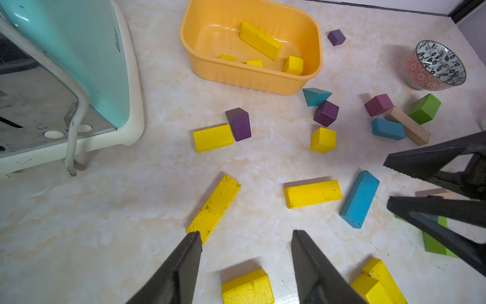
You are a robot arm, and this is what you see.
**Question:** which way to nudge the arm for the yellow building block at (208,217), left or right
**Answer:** Left

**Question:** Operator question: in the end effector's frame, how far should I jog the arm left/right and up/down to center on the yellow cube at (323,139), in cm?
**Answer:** 13.1 centimeters right; 3.3 centimeters down

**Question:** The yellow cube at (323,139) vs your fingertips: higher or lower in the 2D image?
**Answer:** Higher

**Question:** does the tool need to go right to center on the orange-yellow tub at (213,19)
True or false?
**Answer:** False

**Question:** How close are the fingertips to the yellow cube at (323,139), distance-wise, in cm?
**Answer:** 23.9 centimeters

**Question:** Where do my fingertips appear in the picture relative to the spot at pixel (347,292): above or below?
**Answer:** Above

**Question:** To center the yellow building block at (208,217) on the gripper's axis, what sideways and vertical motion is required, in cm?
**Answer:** 5.0 centimeters left; 9.9 centimeters down

